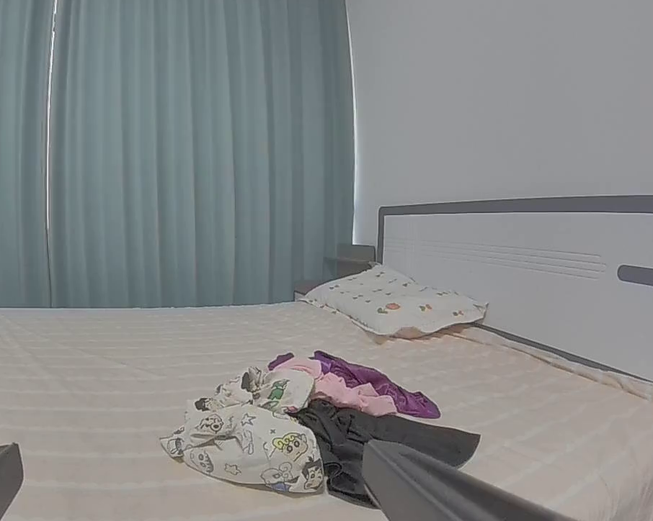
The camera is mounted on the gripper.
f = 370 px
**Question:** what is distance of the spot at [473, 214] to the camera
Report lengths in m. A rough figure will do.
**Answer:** 1.4 meters.

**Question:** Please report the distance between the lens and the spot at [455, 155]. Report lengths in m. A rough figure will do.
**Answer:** 1.5 meters.

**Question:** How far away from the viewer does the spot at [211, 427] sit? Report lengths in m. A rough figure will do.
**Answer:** 0.5 meters.

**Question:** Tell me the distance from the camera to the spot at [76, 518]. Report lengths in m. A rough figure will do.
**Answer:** 0.3 meters.

